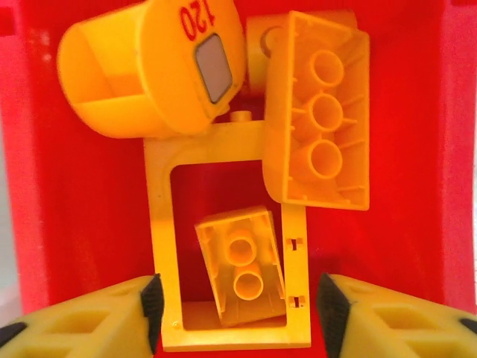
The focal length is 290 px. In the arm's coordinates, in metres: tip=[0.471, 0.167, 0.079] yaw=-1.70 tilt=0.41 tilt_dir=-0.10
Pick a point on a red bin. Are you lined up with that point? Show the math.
Red bin: at (45, 149)
Spot straight below the gripper: (240, 261)
Error right in the picture: about -0.051 m
Error up in the picture: about 0.045 m
Picture right, in the arm's axes = (cos(yaw), sin(yaw)) = (cos(-1.70), sin(-1.70)) = (-0.129, -0.992)
Picture up, in the arm's axes = (-sin(yaw), cos(yaw)) = (0.992, -0.129)
Move = error right * picture right + error up * picture up = -0.051 * (-0.129, -0.992) + 0.045 * (0.992, -0.129) = (0.051, 0.045) m
New position = tip + move = (0.471, 0.167) + (0.051, 0.045) = (0.522, 0.212) m
Length of the move = sqrt(0.051^2 + 0.045^2) = 0.068 m
Lined up (within 0.02 m)? 0.068 >= 0.02, so no
